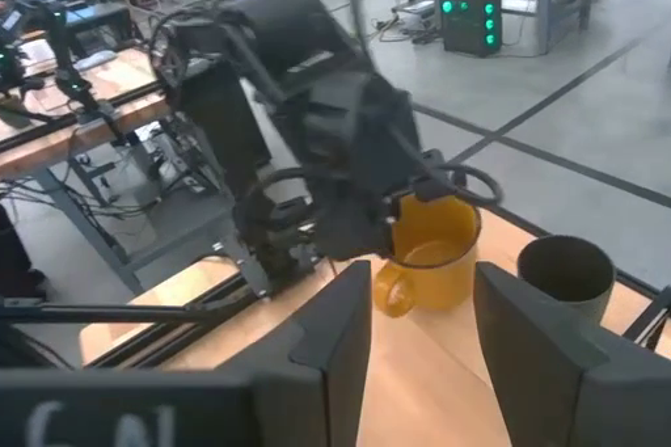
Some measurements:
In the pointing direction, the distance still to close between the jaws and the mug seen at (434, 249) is 39.1 centimetres.
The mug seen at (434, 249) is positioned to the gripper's right.
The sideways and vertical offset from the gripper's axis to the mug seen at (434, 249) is 4.3 centimetres right and 17.8 centimetres down.
